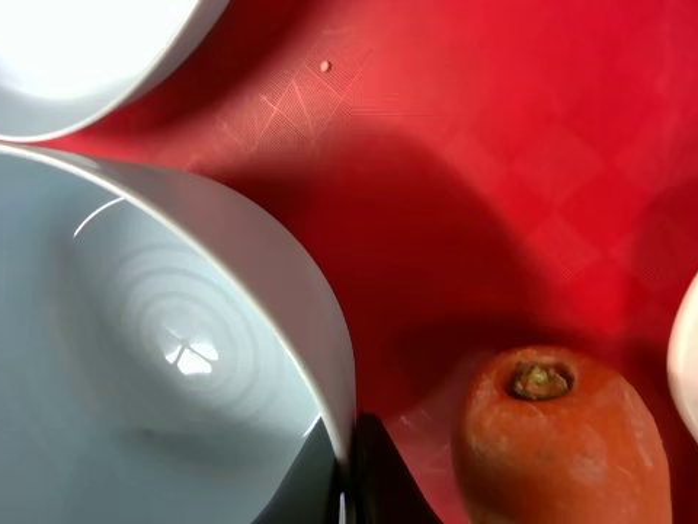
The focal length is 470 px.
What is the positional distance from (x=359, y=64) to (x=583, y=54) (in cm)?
4.5

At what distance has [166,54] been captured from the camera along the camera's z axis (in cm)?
10.4

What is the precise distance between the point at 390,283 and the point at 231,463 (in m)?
0.07

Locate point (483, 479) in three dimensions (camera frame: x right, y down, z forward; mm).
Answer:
(24, 39, 84)

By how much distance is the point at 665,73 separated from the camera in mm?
82

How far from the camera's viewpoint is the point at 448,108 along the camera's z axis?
99mm

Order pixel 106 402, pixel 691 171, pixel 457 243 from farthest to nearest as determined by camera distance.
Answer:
pixel 106 402 → pixel 457 243 → pixel 691 171

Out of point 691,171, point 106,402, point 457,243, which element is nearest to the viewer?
point 691,171

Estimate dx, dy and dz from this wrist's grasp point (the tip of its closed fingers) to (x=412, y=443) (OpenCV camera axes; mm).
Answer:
(17, 14, 31)

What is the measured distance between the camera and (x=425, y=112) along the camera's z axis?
0.10m

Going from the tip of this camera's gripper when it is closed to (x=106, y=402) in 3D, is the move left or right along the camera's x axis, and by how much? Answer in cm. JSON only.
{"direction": "left", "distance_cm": 6.8}

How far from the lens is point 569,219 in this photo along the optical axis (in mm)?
95

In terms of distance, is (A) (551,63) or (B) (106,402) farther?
(B) (106,402)

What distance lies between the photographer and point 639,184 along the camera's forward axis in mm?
88

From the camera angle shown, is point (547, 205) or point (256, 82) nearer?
point (547, 205)

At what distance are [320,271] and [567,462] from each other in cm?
6.8

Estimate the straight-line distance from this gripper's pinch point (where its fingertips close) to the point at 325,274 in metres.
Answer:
0.04

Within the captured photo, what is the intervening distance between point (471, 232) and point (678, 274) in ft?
0.13

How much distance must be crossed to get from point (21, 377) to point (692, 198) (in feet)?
0.52

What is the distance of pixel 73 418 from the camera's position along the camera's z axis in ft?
0.42

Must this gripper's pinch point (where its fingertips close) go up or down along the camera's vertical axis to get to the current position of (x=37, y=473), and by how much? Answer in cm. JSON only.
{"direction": "down", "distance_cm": 2.1}

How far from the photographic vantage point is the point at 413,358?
4.66 inches

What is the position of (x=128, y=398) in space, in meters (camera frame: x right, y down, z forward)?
(-0.063, 0.039, 0.135)

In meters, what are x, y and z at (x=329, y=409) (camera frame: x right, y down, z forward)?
(-0.003, 0.024, 0.077)

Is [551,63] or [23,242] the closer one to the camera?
[551,63]

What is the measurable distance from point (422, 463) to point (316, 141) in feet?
0.29

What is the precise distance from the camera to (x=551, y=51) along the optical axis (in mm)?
88
